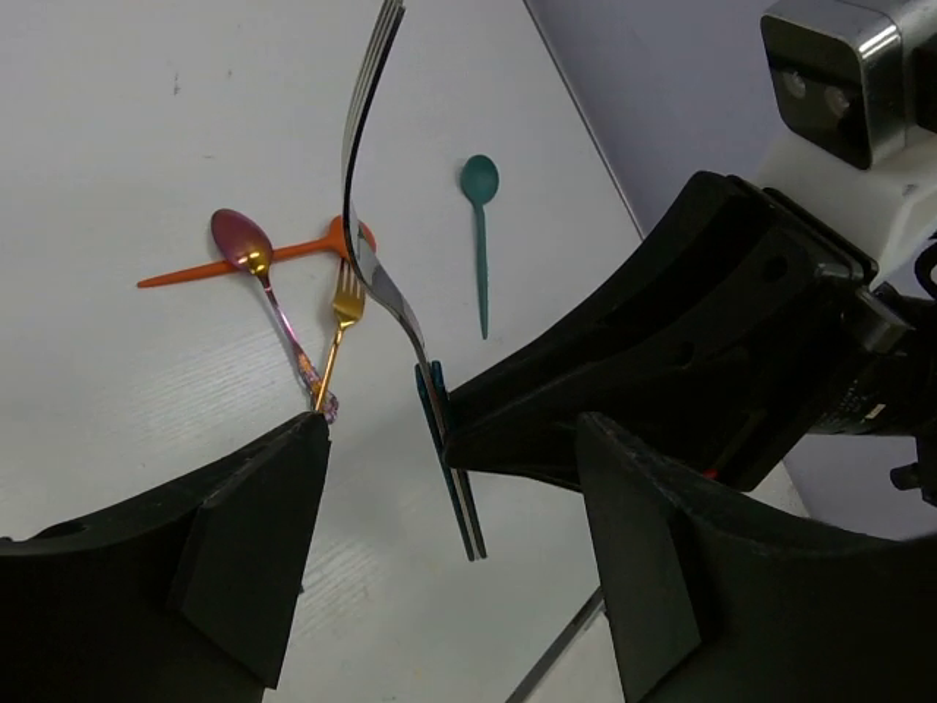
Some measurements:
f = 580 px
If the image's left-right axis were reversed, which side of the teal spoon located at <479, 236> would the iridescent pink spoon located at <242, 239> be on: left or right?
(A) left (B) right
(B) right
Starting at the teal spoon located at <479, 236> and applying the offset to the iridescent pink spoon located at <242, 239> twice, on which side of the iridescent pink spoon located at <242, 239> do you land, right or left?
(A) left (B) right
(A) left
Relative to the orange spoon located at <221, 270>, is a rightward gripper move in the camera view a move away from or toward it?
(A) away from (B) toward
(A) away from
